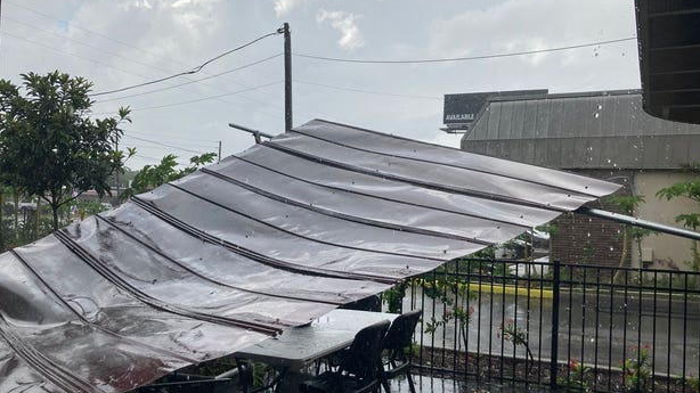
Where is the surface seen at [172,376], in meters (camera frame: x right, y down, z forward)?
(-1.28, 1.30, 4.35)

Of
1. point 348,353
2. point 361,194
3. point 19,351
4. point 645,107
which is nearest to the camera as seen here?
point 19,351

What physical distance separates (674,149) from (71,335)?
16275 mm

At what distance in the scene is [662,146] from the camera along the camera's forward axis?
15564 mm

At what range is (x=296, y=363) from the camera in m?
4.13

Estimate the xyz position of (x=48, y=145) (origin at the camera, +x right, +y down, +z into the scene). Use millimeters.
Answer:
(-3824, -651, 7623)

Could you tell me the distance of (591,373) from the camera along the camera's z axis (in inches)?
290

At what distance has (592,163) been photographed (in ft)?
53.4

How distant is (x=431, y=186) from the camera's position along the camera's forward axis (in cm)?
380

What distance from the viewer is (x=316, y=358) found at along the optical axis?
14.1 ft

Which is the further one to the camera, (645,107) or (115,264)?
(645,107)

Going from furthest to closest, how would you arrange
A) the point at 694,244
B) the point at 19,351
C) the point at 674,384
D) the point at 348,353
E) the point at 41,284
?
the point at 694,244, the point at 674,384, the point at 348,353, the point at 41,284, the point at 19,351

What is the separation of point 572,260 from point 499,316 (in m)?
5.29

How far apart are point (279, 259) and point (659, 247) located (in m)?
14.9

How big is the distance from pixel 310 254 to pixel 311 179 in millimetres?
1096

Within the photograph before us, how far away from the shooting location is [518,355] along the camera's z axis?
869 centimetres

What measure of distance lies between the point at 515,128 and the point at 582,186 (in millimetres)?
14351

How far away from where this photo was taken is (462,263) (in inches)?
441

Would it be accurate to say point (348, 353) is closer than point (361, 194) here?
No

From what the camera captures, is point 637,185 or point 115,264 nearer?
point 115,264

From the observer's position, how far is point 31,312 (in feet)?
8.48

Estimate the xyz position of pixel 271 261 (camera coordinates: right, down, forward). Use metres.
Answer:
(-0.39, 0.33, 3.04)

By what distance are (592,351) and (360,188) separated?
7.05 m
